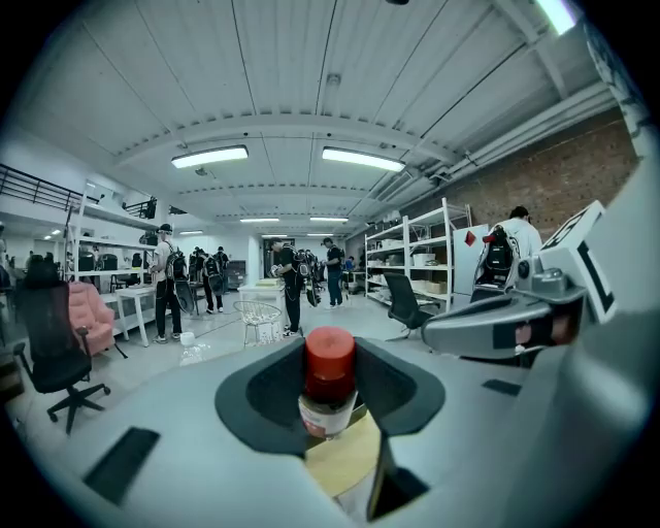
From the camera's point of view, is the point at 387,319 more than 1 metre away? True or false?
True
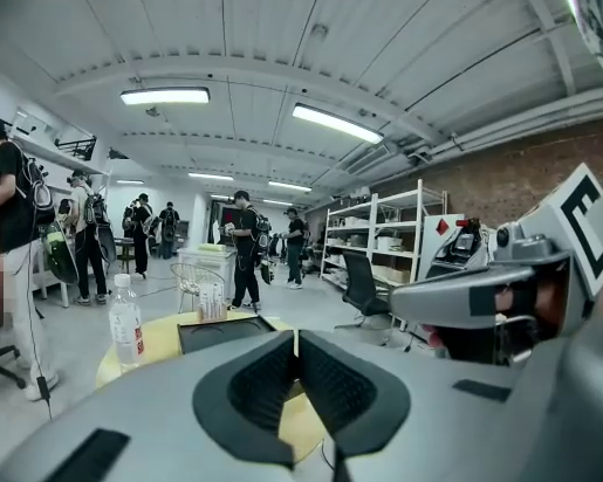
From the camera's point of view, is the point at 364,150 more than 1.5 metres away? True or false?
True
